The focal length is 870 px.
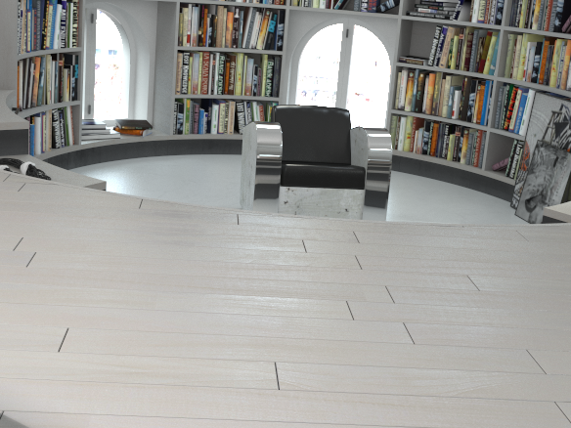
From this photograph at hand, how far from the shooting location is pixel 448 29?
6.83 m

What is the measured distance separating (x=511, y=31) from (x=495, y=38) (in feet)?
0.45

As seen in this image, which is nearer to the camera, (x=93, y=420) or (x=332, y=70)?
(x=93, y=420)

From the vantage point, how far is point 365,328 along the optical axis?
2.15m

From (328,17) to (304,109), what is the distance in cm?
217

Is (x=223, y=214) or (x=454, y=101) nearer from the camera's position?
(x=223, y=214)

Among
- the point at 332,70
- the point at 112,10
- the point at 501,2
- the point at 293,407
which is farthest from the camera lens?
the point at 332,70

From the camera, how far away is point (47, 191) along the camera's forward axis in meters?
3.14

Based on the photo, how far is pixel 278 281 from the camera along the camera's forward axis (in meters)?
2.42

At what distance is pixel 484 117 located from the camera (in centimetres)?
672

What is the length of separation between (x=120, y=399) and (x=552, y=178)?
4.65m

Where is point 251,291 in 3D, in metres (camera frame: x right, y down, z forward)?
(-0.09, 0.21, 2.33)

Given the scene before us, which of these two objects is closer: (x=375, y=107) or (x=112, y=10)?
(x=112, y=10)

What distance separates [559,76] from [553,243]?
336 centimetres

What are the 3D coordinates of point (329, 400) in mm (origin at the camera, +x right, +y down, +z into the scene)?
(90, 377, 1777)

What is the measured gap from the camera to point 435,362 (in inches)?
78.7

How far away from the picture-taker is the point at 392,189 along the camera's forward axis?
6.64 meters

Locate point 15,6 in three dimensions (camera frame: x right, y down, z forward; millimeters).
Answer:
(-1670, -1283, 5275)

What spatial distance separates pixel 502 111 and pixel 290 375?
16.8 feet

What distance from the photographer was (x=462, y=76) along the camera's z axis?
7025mm

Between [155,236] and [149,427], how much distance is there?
3.82 feet

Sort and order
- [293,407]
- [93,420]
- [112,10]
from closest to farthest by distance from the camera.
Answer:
[93,420] < [293,407] < [112,10]

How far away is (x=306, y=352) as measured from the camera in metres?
1.99
